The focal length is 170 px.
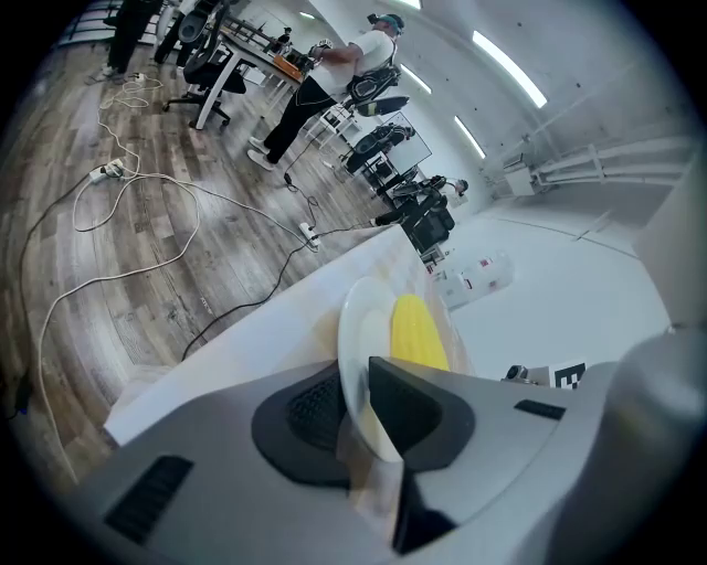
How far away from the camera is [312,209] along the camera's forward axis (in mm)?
1564

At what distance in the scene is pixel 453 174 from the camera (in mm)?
3749

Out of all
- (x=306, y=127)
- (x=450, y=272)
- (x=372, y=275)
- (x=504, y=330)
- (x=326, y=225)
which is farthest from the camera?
(x=306, y=127)

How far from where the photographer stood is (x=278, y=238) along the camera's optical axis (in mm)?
1093

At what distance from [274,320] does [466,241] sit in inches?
134.24

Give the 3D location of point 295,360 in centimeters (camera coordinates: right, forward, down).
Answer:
(-3.4, 8.7, 4.8)

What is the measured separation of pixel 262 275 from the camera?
0.887 metres

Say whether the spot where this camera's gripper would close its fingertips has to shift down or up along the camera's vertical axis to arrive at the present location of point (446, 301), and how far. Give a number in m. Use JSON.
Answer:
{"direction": "down", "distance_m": 0.182}

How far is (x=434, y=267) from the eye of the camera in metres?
2.161

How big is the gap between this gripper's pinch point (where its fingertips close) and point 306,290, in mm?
62

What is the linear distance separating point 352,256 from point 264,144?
193.4 cm

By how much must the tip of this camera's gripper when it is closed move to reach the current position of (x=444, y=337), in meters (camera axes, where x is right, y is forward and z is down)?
(0.199, 0.237, 0.087)

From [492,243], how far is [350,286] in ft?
9.078

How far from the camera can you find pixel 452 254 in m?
2.596

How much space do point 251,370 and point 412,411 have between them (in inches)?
3.20

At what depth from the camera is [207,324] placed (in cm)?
56.3

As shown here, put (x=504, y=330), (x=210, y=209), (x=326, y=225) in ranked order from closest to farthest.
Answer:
1. (x=210, y=209)
2. (x=504, y=330)
3. (x=326, y=225)

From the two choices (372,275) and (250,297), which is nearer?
(372,275)

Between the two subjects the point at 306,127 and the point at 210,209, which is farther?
the point at 306,127

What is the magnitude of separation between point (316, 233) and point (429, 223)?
65.12 inches

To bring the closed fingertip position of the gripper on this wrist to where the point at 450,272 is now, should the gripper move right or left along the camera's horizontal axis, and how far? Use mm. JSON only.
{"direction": "right", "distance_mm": 886}

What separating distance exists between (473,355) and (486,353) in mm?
89

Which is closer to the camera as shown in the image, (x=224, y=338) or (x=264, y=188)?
(x=224, y=338)

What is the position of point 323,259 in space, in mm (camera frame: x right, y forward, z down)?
(-267, 1363, -141)

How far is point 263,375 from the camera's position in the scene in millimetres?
70

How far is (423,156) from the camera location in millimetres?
3029

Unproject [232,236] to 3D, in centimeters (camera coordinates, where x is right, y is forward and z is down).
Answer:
(-70.5, 81.9, -23.0)
